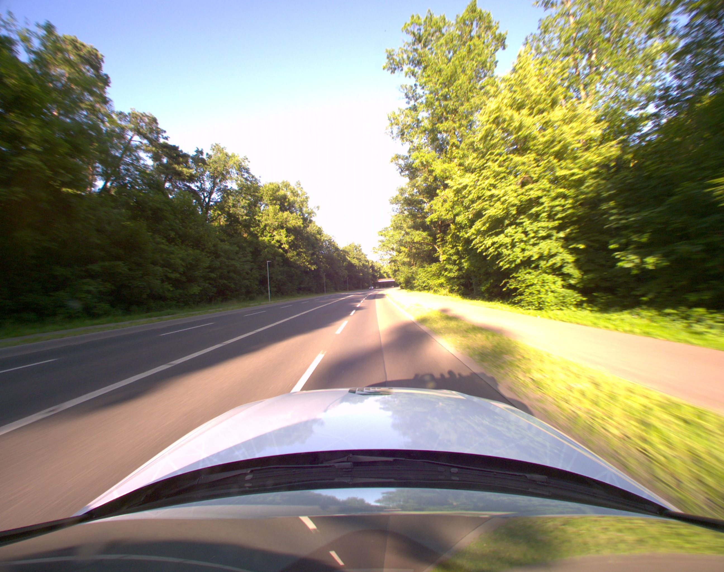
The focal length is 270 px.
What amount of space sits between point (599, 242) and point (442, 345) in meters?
9.07

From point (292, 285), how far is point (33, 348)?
4290 centimetres

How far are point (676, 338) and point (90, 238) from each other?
2784cm

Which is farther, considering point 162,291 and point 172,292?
point 172,292

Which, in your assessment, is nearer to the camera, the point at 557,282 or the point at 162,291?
the point at 557,282

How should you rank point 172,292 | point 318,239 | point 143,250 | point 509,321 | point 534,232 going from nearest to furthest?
point 509,321
point 534,232
point 143,250
point 172,292
point 318,239

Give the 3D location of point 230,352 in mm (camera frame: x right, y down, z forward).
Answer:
(-3279, 1621, 6493)

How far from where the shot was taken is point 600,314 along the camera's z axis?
9633 mm

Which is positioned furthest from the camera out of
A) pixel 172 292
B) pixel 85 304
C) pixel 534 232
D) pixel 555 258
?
pixel 172 292

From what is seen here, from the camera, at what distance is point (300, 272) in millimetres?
53711

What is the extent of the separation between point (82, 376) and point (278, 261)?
39.6 m

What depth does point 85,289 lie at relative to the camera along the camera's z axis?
15350mm

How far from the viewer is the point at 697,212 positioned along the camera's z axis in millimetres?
7932

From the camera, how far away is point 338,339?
7850 millimetres

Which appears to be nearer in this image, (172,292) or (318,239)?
(172,292)

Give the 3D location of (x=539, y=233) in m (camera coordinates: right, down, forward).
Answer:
(7.93, -2.33, 12.43)

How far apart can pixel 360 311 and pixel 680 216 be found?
13.8 metres

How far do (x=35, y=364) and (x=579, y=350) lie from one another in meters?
11.7

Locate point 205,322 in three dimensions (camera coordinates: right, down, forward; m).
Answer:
(-7.50, 1.76, 12.62)

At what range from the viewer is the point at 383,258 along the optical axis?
80.0 metres

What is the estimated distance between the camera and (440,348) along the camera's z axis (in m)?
6.68

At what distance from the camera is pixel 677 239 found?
8.75 metres

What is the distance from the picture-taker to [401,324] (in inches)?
439
